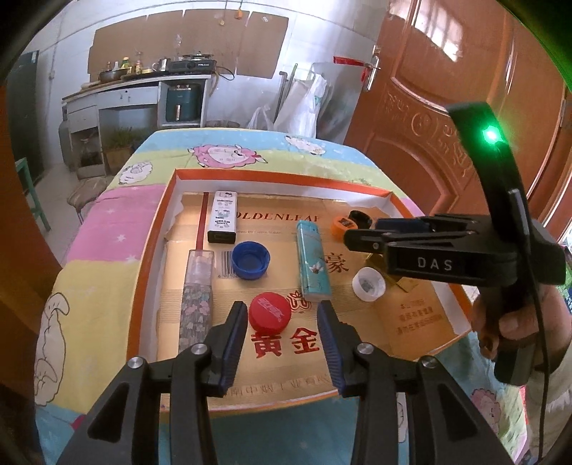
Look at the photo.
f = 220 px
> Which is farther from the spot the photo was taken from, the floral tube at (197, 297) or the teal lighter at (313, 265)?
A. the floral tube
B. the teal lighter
B
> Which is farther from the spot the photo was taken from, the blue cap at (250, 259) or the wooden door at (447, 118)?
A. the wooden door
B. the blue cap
A
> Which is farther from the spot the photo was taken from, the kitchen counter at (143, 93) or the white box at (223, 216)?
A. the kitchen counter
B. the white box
A
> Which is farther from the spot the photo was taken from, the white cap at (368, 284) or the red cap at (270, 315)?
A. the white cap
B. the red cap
A
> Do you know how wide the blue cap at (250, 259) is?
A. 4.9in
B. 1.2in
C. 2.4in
B
